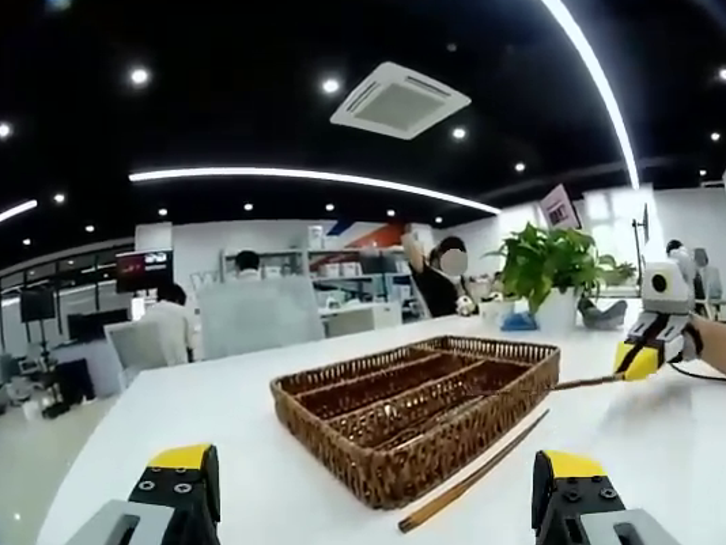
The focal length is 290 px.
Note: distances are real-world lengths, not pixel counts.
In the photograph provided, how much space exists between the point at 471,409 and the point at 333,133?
3384 mm

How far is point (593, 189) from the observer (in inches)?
143.98

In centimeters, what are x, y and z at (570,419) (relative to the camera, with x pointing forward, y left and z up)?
(21.9, -22.4, -15.0)

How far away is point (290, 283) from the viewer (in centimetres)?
110.5

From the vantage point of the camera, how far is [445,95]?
2.032 meters

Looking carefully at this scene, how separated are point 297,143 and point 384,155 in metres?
1.205

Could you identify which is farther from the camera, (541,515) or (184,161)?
(184,161)

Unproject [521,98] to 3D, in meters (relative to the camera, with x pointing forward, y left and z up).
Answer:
(2.259, -1.577, 1.895)

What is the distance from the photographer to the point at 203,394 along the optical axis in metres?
0.441

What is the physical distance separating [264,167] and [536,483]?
3.944 meters

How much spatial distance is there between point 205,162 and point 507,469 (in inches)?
155.67

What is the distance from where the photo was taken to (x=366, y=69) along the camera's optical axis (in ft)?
6.679

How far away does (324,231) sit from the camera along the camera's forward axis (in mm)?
6097

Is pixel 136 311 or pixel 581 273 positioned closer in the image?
pixel 581 273

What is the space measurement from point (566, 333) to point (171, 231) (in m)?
5.927

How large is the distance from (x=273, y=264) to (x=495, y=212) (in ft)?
15.088

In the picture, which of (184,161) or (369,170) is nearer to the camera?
(184,161)

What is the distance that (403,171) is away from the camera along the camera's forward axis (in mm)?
4261

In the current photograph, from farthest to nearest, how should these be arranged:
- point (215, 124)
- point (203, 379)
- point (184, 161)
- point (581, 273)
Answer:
point (184, 161) > point (215, 124) > point (581, 273) > point (203, 379)

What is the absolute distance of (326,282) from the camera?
5922mm

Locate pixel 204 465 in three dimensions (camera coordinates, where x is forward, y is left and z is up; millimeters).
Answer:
(74, 59, -66)

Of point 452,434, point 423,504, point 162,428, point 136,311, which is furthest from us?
point 136,311

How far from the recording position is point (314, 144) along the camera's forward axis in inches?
128.05
